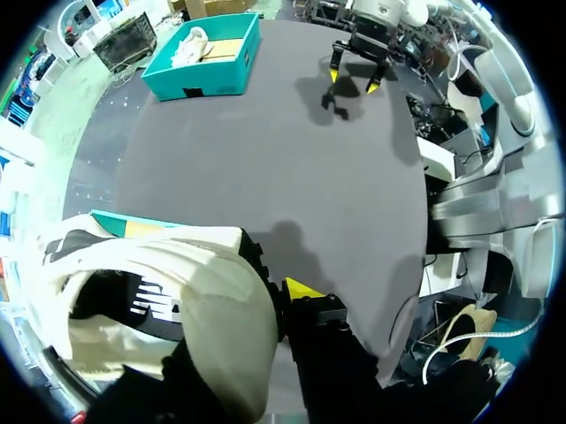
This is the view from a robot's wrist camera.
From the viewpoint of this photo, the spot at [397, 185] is 46.3 centimetres away.
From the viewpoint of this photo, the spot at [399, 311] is 41.3 centimetres away.
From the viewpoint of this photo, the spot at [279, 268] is 42.1 centimetres away.
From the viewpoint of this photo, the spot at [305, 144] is 46.3 centimetres away.
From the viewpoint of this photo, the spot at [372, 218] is 44.7 centimetres away.
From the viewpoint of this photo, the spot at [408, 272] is 43.0 centimetres away.
